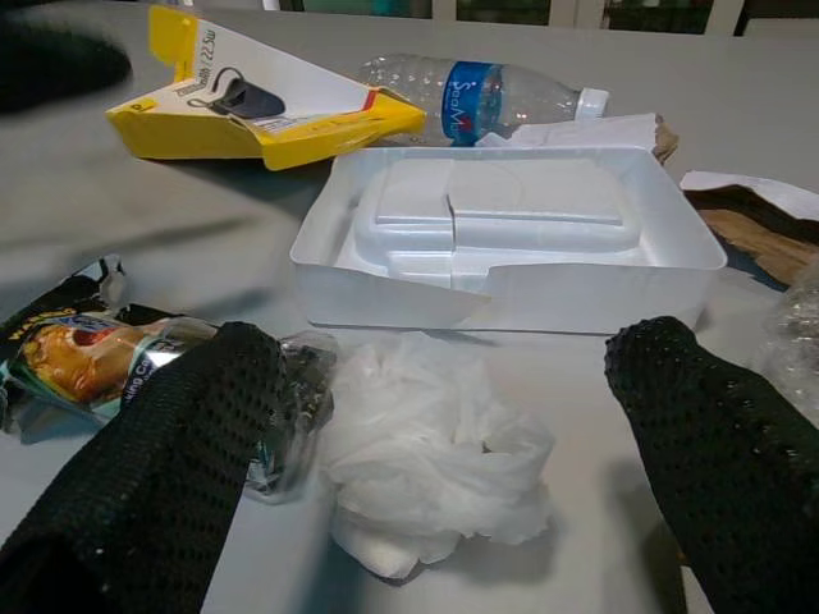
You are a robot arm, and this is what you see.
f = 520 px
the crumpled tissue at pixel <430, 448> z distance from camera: 11.4 centimeters.
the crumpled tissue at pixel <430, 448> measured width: 5.2 centimeters.
